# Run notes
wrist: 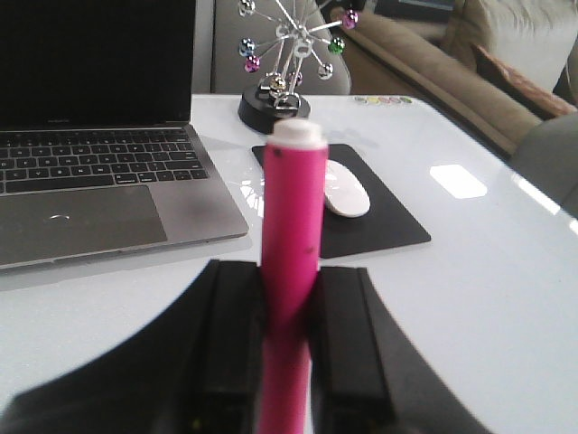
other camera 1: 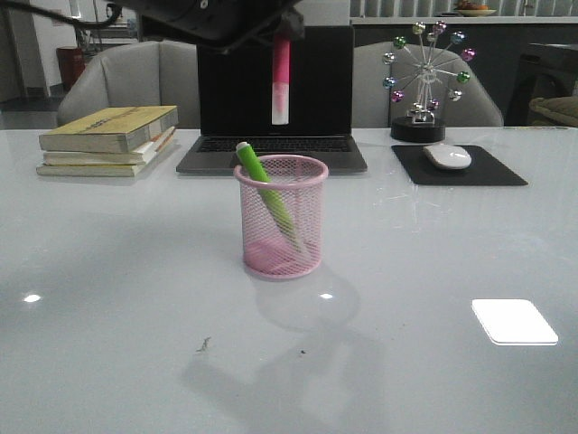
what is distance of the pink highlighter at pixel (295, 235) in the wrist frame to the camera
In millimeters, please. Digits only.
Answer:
99
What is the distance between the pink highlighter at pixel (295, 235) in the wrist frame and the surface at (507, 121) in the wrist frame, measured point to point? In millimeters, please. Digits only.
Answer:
1236
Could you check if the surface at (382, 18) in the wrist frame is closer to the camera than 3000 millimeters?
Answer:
yep
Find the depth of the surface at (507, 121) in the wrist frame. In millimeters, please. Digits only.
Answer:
1176
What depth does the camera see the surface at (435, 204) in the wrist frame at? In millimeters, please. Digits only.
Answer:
602
